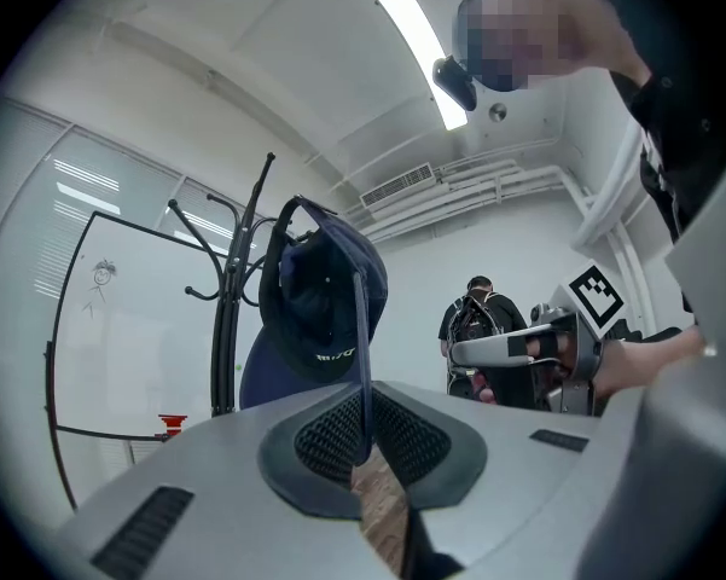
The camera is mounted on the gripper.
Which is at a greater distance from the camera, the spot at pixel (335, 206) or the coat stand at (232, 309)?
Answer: spot at pixel (335, 206)
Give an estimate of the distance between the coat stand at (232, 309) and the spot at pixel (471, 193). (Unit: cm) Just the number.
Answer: 236.2
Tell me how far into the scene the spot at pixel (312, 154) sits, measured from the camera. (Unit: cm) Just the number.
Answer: 201.3
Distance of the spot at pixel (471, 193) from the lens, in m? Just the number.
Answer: 1.752
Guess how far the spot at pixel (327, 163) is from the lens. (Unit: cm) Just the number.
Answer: 207.7
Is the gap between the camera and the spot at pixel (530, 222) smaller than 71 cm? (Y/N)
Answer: N
